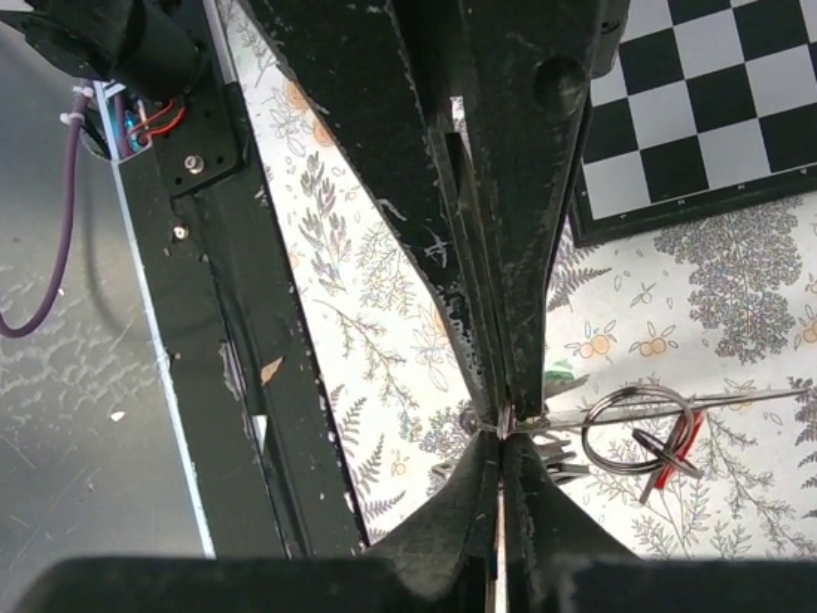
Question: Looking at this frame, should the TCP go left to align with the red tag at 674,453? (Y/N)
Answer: N.

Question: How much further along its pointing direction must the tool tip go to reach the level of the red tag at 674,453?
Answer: About 13.0 centimetres.

